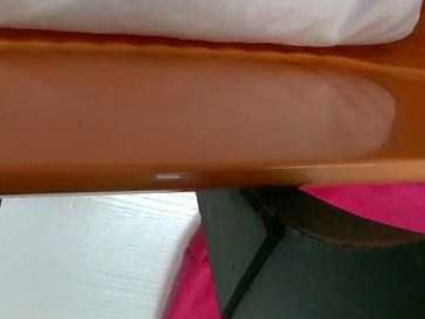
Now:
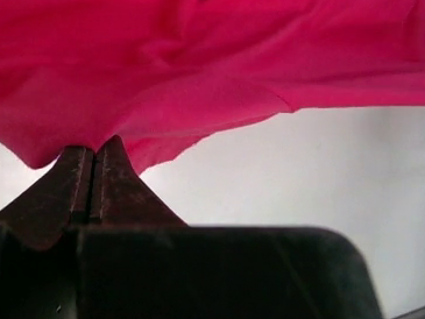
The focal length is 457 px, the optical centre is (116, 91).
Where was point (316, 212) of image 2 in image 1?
out of view
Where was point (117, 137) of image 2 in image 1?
on the gripper
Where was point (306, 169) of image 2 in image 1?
out of view
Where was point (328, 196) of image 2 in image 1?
out of view
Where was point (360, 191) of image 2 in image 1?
out of view
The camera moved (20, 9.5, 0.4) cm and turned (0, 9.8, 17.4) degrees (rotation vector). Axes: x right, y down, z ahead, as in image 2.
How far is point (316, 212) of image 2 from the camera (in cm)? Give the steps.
Match in image 1: out of view, so can't triangulate
Depth by eye: about 48.8 cm
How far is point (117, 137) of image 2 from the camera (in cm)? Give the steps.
Match in image 1: it moves with the camera, so can't triangulate
Depth by eye: about 13.6 cm
